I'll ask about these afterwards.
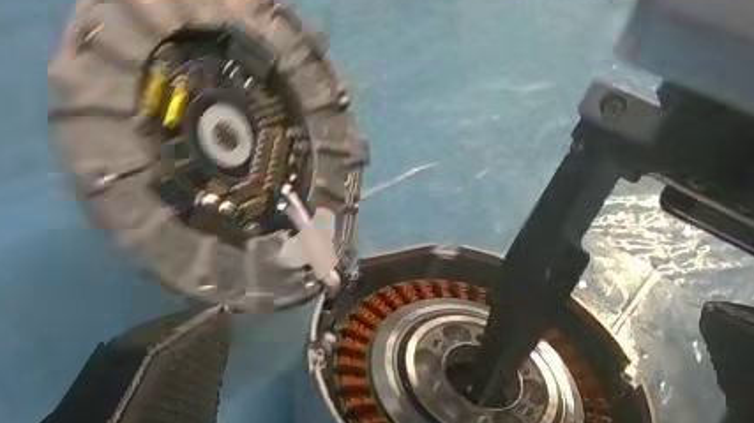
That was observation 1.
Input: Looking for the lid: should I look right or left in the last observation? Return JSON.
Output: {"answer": "left"}
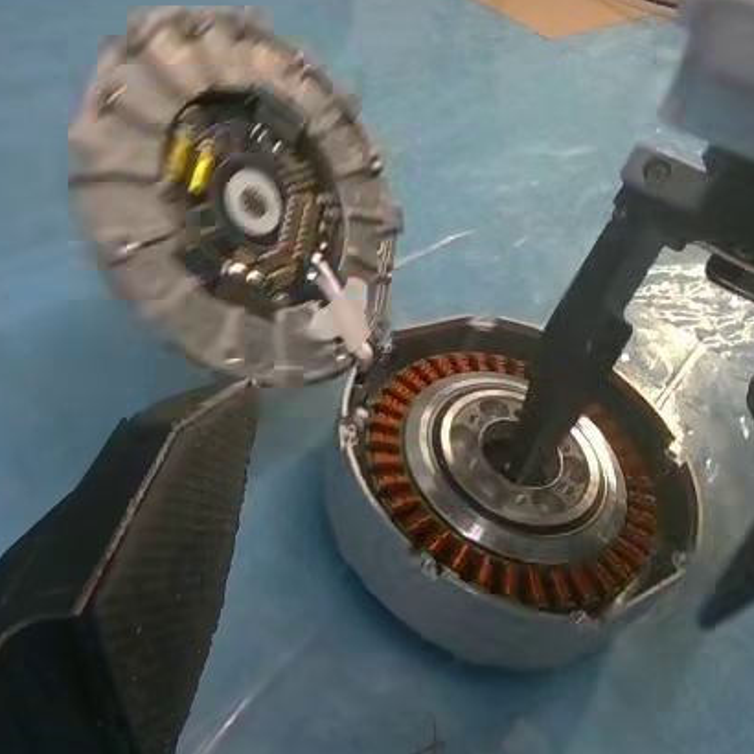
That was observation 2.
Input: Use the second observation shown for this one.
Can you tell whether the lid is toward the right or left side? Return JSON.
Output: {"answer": "left"}
